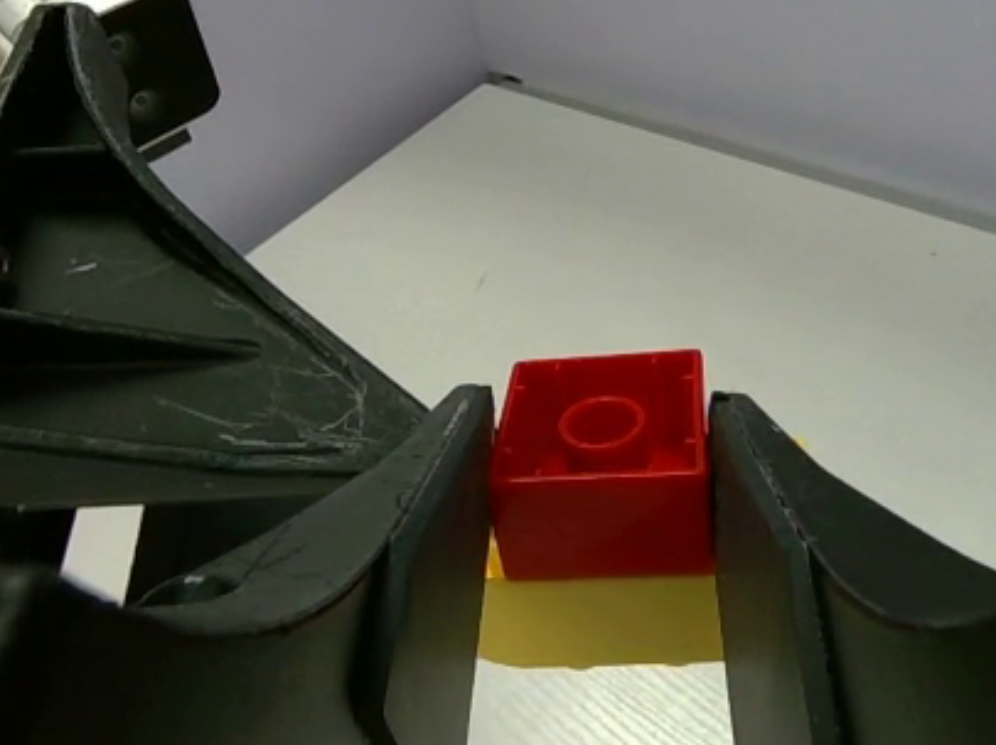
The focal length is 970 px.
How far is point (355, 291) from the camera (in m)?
0.662
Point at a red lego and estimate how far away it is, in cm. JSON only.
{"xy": [598, 458], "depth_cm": 13.9}
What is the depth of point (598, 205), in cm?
68.2
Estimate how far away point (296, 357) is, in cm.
16.1
